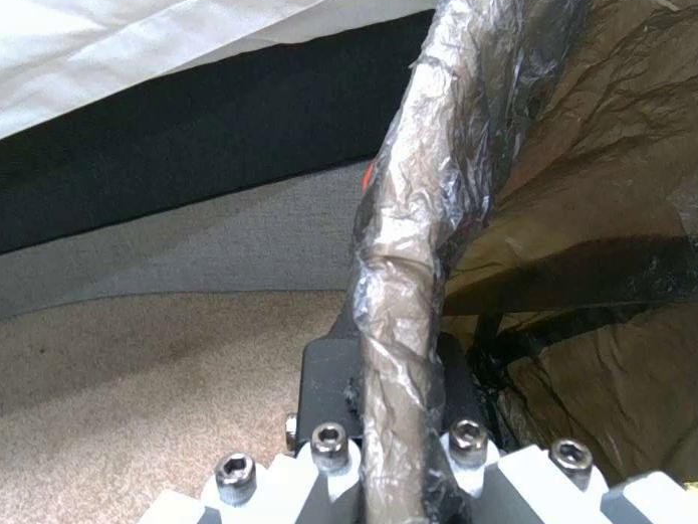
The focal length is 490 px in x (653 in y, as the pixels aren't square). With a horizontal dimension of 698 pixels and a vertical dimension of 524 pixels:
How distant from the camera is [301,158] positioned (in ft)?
1.977

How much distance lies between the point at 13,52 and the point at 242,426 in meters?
0.427

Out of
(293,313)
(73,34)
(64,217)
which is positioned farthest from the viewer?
(293,313)

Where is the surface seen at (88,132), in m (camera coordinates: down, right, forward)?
(-0.100, -0.267, 0.498)

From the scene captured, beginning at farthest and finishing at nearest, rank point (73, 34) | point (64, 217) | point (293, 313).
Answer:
point (293, 313), point (64, 217), point (73, 34)

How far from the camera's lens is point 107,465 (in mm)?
641

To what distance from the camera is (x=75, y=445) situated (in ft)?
2.156

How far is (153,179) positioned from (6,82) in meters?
0.171

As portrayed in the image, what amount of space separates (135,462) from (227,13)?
459 millimetres

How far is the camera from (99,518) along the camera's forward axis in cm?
60.0

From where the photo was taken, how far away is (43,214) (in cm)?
53.6

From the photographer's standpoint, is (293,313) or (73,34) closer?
(73,34)

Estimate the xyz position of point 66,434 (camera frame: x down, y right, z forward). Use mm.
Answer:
(181, -394, 665)

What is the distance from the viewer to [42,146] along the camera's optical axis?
0.491 metres

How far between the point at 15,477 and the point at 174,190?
14.66 inches

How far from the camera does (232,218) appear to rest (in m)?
0.687

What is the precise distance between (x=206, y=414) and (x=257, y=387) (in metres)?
0.076

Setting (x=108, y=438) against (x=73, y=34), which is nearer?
(x=73, y=34)

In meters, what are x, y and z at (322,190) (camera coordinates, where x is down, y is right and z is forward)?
(-0.070, -0.035, 0.653)

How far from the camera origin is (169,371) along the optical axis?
72.1 centimetres

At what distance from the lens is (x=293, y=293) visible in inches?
31.39

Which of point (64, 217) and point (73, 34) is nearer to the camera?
point (73, 34)

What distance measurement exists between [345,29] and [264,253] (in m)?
0.305
